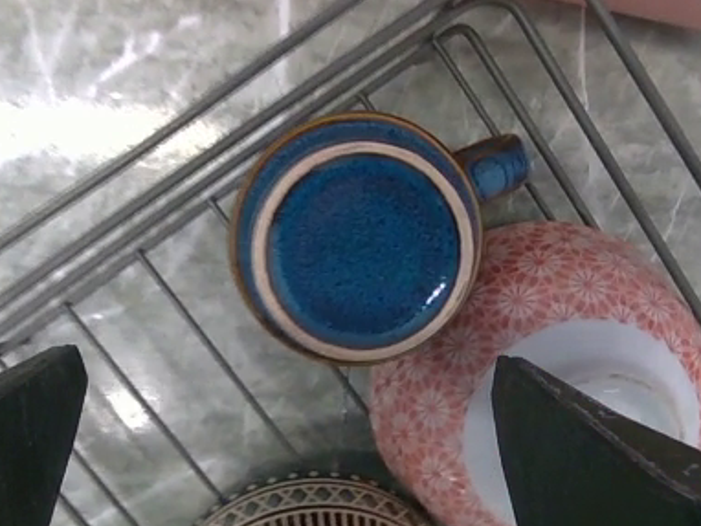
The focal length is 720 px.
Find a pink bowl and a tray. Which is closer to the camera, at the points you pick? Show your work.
Pink bowl: pixel (567, 297), depth ~ 20.6 cm
Tray: pixel (144, 252), depth ~ 26.3 cm
Comparison: 20.6 < 26.3
Answer: pink bowl
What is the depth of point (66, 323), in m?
0.27
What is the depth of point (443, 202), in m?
0.16
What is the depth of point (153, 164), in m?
0.26
